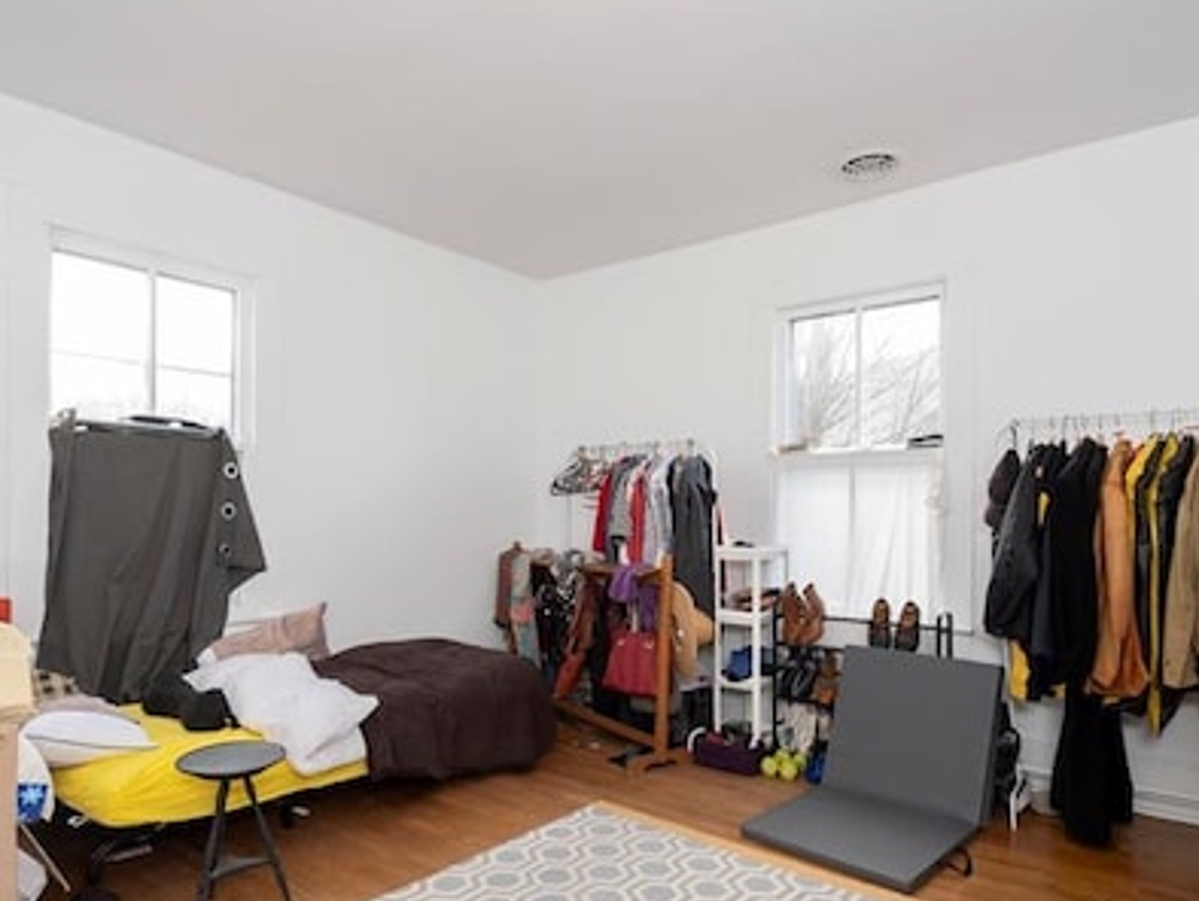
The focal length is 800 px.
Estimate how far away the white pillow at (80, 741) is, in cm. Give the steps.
Edges: (32, 744), (139, 723)
True size ≈ 33.1 cm
Apparent size = sqrt((139 - 32)^2 + (744 - 723)^2) = 109 px
Distance from the camera = focal length * true size / apparent size = 800 * 33.1 / 109 = 242.9 cm
